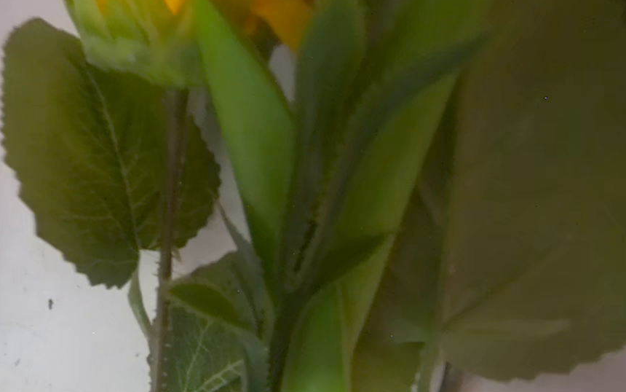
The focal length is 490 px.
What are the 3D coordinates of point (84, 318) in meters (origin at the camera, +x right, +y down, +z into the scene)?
(-0.085, 0.042, 0.168)

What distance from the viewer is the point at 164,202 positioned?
151 millimetres

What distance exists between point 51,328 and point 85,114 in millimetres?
86

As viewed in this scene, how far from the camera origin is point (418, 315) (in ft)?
0.42

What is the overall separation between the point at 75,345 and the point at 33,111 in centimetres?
8.7

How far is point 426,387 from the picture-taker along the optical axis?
0.14 metres

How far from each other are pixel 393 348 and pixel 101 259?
0.262ft

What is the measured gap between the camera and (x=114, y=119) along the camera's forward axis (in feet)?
0.48

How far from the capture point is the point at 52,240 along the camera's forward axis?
0.367ft

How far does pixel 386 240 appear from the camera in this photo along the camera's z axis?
0.10m

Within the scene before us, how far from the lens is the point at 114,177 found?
141mm

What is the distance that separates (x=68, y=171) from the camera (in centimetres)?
12.5

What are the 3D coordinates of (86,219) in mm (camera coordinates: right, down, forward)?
(-61, 5, 125)

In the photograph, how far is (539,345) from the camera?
0.426 feet

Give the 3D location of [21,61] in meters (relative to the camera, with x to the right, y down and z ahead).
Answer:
(-0.085, -0.040, 0.136)
